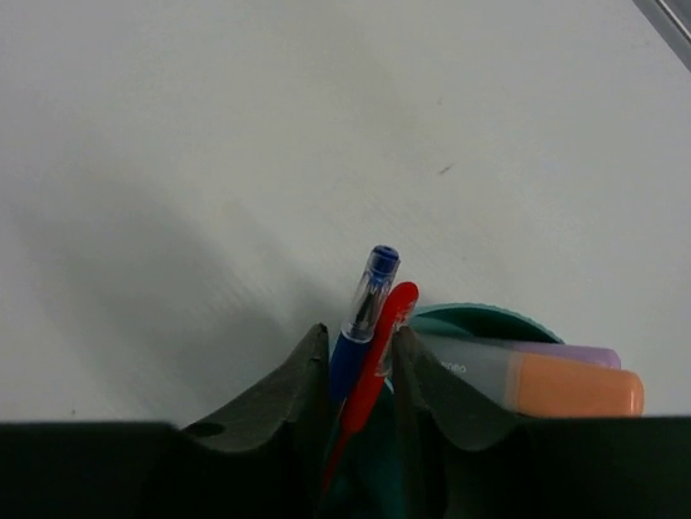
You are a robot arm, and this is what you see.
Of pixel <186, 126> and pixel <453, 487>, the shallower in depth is pixel <453, 487>.
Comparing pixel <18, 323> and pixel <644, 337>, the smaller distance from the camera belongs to pixel <18, 323>.
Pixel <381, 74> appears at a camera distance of 0.308 metres.
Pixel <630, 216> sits 0.334 metres from the camera.
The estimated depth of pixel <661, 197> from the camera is 0.342 metres.
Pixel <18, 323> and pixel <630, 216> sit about 0.377 metres from each other.
